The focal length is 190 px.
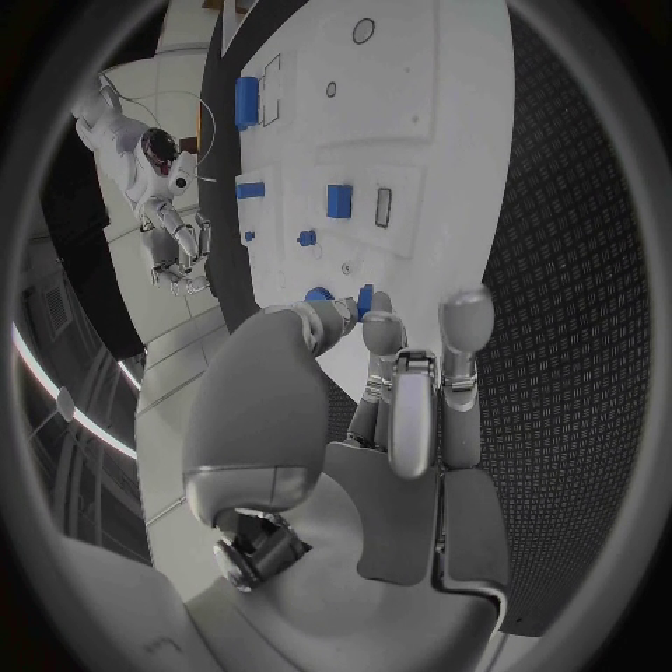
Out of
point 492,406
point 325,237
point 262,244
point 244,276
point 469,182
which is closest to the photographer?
point 469,182

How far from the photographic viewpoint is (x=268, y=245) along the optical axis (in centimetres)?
27.3

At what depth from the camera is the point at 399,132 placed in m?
0.099

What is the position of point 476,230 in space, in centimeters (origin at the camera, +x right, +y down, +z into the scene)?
(8.8, -5.5, 9.5)

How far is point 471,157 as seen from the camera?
7.8 centimetres

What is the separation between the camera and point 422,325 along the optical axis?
147 millimetres

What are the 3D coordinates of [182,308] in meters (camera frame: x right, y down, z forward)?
(-1.675, -0.259, 1.647)

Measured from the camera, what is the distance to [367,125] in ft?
0.364

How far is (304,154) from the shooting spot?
0.164m

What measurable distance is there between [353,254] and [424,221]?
0.072 m

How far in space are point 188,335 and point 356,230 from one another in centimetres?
253.9

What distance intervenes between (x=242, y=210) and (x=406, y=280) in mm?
312

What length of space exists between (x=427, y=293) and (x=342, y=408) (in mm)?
207

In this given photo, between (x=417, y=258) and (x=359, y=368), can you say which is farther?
(x=359, y=368)

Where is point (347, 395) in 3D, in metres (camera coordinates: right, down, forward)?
(0.014, 0.065, 0.269)

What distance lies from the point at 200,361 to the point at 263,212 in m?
2.271

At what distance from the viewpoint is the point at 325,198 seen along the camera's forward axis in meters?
0.161

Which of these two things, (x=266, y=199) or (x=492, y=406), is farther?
(x=266, y=199)

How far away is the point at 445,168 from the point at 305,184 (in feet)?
0.452

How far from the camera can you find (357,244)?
16.3 centimetres

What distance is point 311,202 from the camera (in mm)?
176

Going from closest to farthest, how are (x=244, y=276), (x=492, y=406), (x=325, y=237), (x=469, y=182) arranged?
(x=469, y=182)
(x=492, y=406)
(x=325, y=237)
(x=244, y=276)

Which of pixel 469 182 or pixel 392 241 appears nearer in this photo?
pixel 469 182
